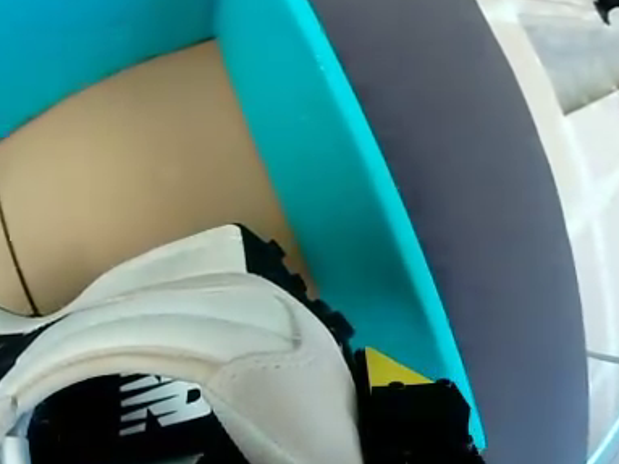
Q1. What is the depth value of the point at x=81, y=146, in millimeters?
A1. 200 millimeters

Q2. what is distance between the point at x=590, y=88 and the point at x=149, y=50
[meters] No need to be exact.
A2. 2.59 meters

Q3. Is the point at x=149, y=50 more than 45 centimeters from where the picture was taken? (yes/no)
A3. No

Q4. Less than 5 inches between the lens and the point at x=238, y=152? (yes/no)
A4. No

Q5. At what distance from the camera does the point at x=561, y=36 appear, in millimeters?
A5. 1508 millimeters

